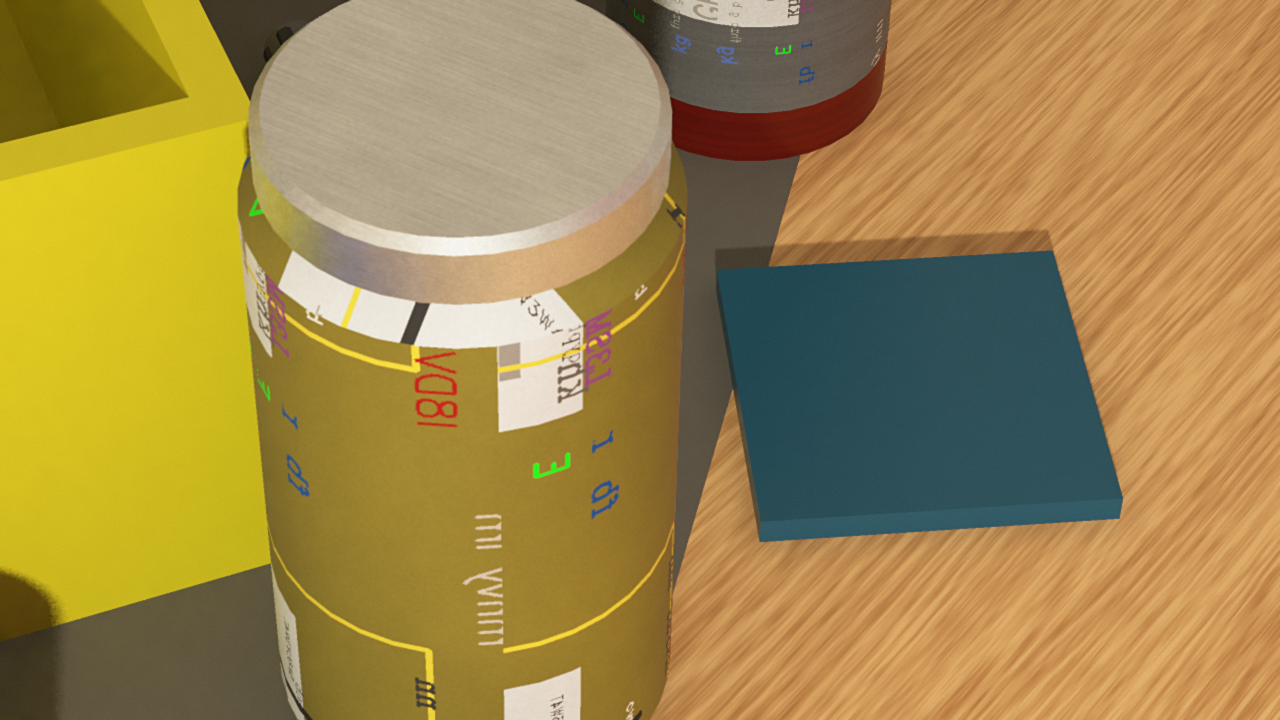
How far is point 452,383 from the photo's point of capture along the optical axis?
53.7cm

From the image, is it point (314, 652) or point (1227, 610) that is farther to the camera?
point (1227, 610)

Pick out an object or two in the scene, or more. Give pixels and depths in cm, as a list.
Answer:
- tile (913, 397): 69.8 cm

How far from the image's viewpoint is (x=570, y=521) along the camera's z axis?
0.568 metres

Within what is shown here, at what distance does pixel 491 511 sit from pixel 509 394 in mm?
29

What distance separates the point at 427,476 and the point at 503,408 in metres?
0.021

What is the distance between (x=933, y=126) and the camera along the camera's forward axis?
772 mm

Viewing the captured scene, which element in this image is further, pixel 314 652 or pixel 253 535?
pixel 253 535

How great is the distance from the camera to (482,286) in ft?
1.725

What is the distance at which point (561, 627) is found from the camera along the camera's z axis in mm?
588

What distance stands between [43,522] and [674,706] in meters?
0.131

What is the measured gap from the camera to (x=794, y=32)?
28.96 inches

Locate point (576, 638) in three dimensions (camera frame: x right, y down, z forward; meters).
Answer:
(-0.012, 0.051, 0.592)

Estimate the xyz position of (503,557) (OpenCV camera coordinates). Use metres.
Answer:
(-0.024, 0.035, 0.569)

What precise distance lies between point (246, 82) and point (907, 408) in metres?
0.191

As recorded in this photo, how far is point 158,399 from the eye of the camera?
0.624 m

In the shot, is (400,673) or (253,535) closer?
(400,673)

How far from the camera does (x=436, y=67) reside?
1.808ft
